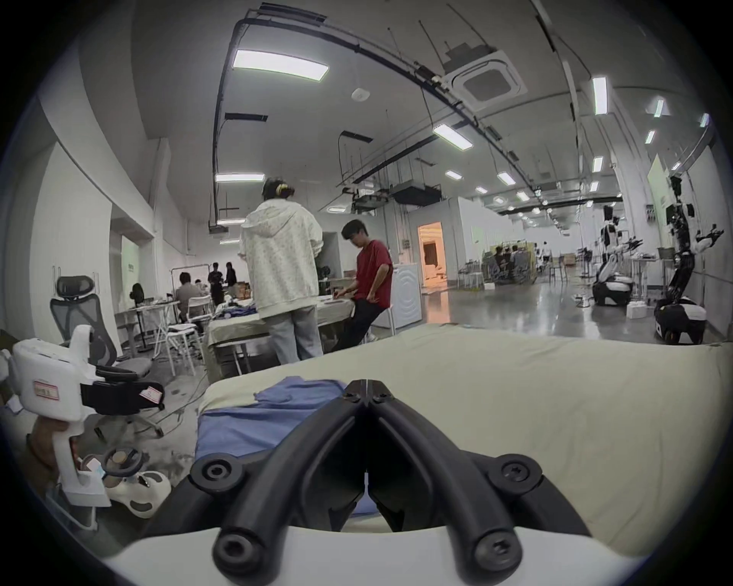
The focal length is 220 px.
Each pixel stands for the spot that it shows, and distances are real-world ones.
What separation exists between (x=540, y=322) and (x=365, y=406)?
3.077 m

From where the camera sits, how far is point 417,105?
132.75 inches

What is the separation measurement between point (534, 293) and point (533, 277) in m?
1.702

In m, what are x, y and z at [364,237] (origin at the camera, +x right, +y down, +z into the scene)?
(-0.015, -0.508, 1.925)

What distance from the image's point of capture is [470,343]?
0.793m

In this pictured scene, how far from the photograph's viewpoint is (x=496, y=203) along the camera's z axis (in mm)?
6456

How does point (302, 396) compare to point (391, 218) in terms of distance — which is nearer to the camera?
point (302, 396)

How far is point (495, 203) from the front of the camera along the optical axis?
254.82 inches

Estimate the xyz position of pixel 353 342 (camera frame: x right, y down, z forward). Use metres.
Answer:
(-0.111, 0.412, 1.819)

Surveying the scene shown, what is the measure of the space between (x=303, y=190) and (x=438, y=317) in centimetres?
588.9

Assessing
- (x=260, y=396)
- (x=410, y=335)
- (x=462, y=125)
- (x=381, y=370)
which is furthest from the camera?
(x=462, y=125)

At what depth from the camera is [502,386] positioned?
17.89 inches

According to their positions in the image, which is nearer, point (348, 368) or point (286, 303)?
point (348, 368)

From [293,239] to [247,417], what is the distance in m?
0.929

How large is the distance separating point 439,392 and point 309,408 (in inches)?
12.94

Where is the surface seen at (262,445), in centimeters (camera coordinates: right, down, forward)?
(-20.3, 29.8, 32.8)

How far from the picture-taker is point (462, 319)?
3032 millimetres

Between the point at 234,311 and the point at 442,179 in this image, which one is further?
the point at 442,179

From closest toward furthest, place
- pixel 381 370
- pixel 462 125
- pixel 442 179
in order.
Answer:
1. pixel 381 370
2. pixel 462 125
3. pixel 442 179

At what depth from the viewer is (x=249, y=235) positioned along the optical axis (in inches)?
41.90

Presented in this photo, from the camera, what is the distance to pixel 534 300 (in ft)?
11.053

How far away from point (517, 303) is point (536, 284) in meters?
2.303

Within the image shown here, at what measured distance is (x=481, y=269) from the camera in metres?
6.075
